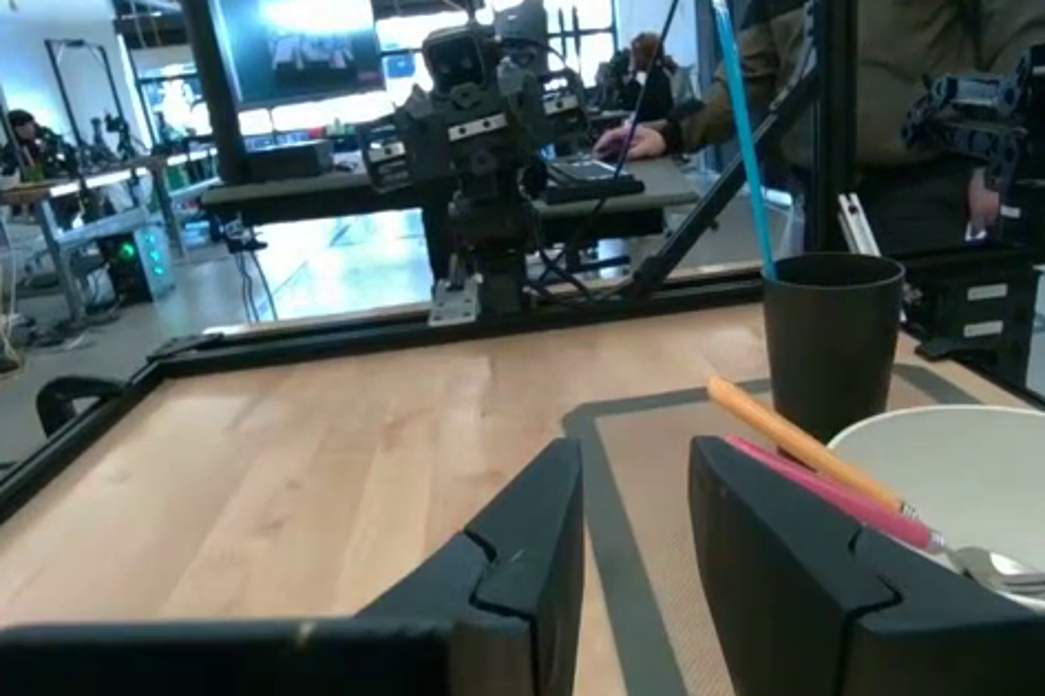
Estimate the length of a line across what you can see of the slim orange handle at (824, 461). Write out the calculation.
Physical size ≈ 9.2 cm
Opposite edges: (709, 384), (900, 512)
Apparent size = sqrt((900 - 709)^2 + (512 - 384)^2) = 230 px
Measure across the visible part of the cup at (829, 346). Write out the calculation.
Physical size ≈ 6.6 cm
Opposite edges: (767, 346), (893, 346)
Apparent size = 893 - 767 = 126 px
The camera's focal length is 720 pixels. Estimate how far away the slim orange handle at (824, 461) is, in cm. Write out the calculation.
Distance from the camera = focal length * physical size / apparent size = 720 * 9.2 / 230 = 28.8 cm
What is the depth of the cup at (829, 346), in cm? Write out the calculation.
Distance from the camera = focal length * physical size / apparent size = 720 * 6.6 / 126 = 37.7 cm
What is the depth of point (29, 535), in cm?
47.0
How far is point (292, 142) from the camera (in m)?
1.179
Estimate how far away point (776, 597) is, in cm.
7.3
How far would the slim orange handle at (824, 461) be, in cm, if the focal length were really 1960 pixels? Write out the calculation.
Distance from the camera = focal length * physical size / apparent size = 1960 * 9.2 / 230 = 78.4 cm
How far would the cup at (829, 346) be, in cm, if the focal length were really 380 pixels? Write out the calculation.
Distance from the camera = focal length * physical size / apparent size = 380 * 6.6 / 126 = 19.9 cm
